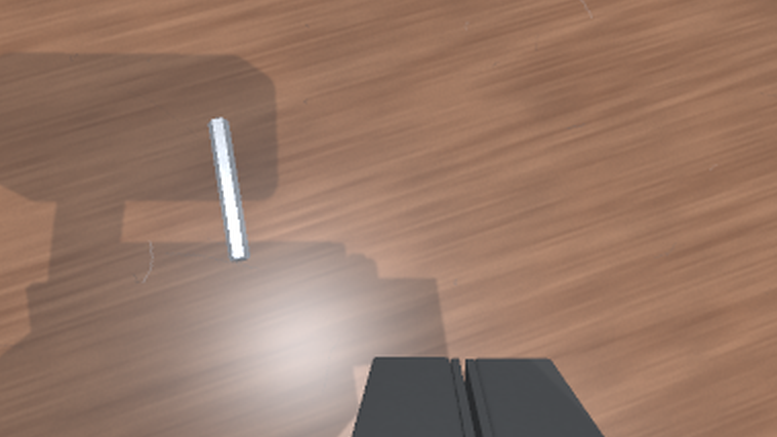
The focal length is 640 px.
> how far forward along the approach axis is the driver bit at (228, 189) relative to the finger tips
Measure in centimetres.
Approximately 10.1 centimetres.
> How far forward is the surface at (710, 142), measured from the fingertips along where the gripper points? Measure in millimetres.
Approximately 129 millimetres.
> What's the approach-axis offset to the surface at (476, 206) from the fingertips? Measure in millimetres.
Approximately 111 millimetres.
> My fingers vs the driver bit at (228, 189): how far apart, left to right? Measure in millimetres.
52 millimetres left.
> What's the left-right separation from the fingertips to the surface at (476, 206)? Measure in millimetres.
18 millimetres right.
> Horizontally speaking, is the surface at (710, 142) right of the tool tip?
Yes.
